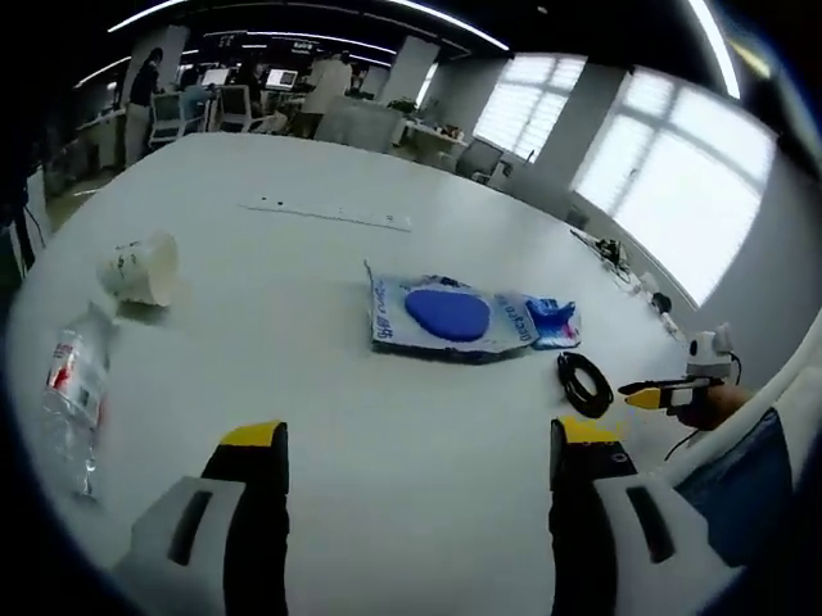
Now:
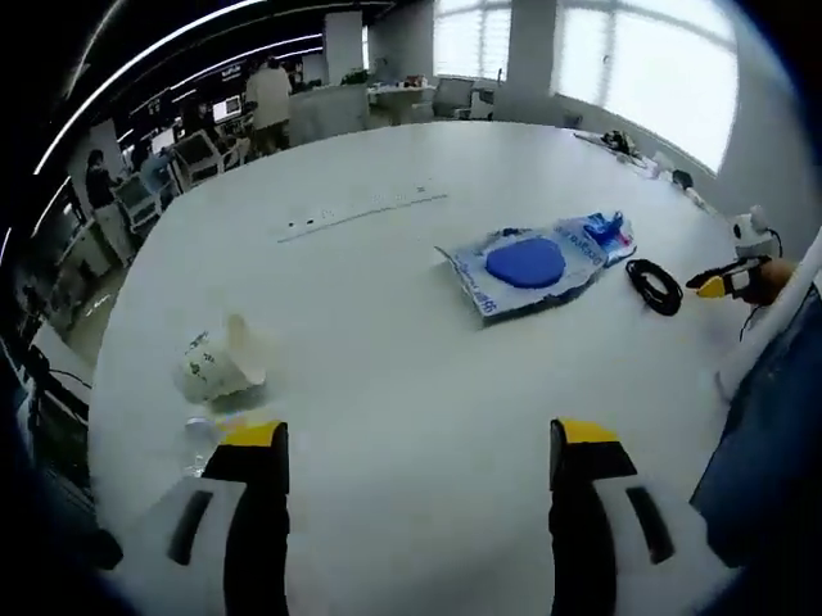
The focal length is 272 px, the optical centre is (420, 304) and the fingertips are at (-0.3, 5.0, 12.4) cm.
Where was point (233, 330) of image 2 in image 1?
[162, 251]
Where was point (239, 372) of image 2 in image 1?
[148, 285]
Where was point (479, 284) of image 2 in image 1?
[388, 311]
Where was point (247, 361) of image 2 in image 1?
[160, 282]
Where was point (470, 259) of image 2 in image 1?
[392, 288]
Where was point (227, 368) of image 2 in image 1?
[141, 277]
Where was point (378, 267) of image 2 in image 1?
[308, 262]
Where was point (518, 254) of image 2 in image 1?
[441, 301]
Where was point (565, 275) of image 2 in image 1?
[484, 338]
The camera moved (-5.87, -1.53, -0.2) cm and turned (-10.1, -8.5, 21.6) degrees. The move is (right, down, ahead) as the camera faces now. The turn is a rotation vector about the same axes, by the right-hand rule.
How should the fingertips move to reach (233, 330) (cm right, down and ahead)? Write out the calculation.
Match in image 1: (162, 251)
Lens distortion: too large to triangulate
Depth ≈ 19.2 cm
Right of the camera ≈ -16.0 cm
Down from the camera ≈ 2.2 cm
From the fingertips = (right, down, depth) - fingertips = (-16.0, 2.2, 19.2) - (-0.3, 5.0, 12.4) = (-15.7, -2.8, 6.8) cm
Between the fingers? no
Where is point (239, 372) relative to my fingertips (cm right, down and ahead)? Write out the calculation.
Match in image 1: (148, 285)
Lens distortion: too large to triangulate
Depth ≈ 17.7 cm
Right of the camera ≈ -14.4 cm
Down from the camera ≈ 5.4 cm
From the fingertips = (right, down, depth) - fingertips = (-14.4, 5.4, 17.7) - (-0.3, 5.0, 12.4) = (-14.1, 0.4, 5.3) cm
Between the fingers? no
